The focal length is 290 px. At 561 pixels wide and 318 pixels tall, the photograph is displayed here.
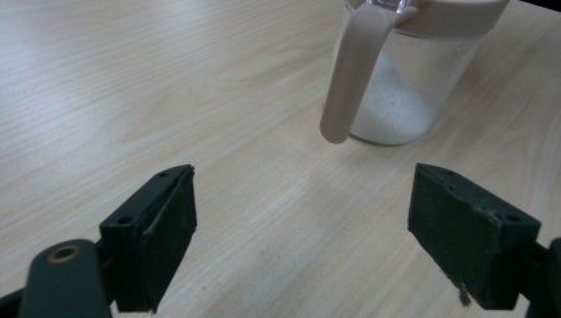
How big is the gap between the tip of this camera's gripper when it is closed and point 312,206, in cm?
4.9

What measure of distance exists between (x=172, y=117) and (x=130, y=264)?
0.150m

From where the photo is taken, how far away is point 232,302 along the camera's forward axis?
0.404 ft

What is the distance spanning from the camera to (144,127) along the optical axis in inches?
7.43

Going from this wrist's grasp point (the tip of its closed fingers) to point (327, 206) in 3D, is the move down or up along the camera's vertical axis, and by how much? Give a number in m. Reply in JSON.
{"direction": "down", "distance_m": 0.018}

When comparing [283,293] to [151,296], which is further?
[283,293]

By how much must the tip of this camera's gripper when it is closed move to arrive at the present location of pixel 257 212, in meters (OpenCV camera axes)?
(-0.022, 0.021, 0.040)

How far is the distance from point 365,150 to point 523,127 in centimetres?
13.2

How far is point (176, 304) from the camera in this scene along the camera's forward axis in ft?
0.397

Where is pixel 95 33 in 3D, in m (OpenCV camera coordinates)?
(-0.171, -0.116, 0.263)

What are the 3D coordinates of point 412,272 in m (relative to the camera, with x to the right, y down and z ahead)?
(0.063, 0.054, 0.138)

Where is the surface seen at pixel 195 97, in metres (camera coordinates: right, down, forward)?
(-0.063, -0.046, 0.213)

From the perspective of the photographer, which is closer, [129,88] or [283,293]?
[283,293]

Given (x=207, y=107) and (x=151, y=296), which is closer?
(x=151, y=296)

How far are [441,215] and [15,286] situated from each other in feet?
0.517

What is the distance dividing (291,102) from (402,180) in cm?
9.7

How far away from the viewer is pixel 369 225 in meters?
0.153

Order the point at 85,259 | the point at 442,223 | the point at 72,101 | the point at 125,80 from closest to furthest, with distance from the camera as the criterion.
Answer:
the point at 85,259, the point at 442,223, the point at 72,101, the point at 125,80

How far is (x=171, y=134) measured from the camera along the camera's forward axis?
0.186 m

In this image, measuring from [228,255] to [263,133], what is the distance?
86mm

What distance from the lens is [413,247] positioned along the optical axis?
147mm

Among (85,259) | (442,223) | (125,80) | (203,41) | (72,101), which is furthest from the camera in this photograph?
(203,41)

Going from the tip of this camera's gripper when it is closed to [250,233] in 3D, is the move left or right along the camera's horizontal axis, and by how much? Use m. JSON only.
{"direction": "left", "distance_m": 0.025}

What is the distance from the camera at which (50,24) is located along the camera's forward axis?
0.268m

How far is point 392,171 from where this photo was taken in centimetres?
17.9

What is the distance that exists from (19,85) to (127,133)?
0.100m

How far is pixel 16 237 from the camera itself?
0.135 meters
